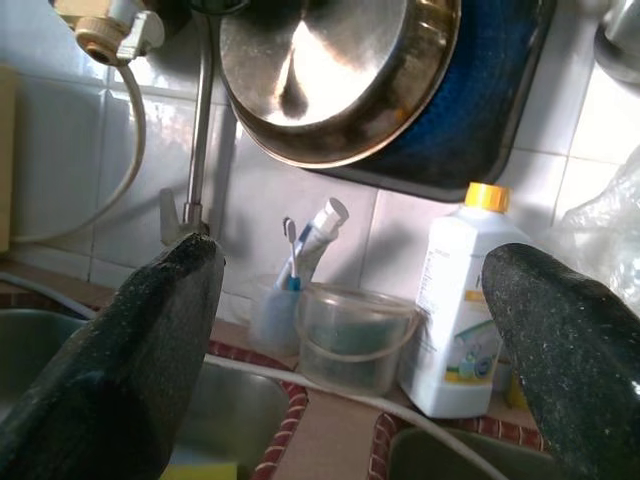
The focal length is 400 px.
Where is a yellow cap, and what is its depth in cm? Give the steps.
Location: (487, 197)
Endpoints: (467, 193), (508, 201)
Apparent span = sqrt((508 - 467)^2 + (201 - 193)^2) = 42 px
True span: about 3.7 cm
Distance from the camera = focal length * true span / apparent span = 400 * 3.7 / 42 = 35.2 cm
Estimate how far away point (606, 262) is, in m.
0.375
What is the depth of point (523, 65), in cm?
37.9
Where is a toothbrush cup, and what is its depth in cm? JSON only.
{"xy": [280, 309], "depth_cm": 43.5}
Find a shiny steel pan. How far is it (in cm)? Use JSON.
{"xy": [330, 76], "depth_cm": 38.1}
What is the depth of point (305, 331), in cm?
39.2
